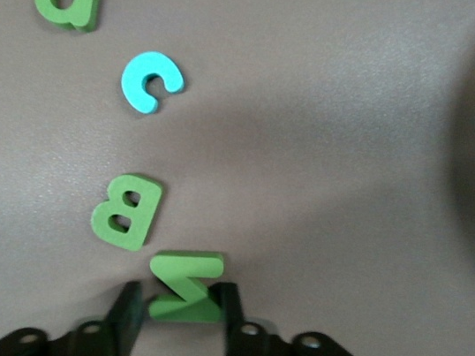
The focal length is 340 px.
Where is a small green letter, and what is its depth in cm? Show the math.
Pixel: (130, 238)
Edge pixels: (112, 244), (137, 175)
Apparent size = √((137 - 112)² + (244 - 175)²) = 73 px
Actual size ≈ 3.2 cm
Depth = focal length × actual size / apparent size = 340 × 3.2 / 73 = 14.9 cm
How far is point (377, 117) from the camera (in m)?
0.15
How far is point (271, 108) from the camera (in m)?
0.15
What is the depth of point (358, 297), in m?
0.16
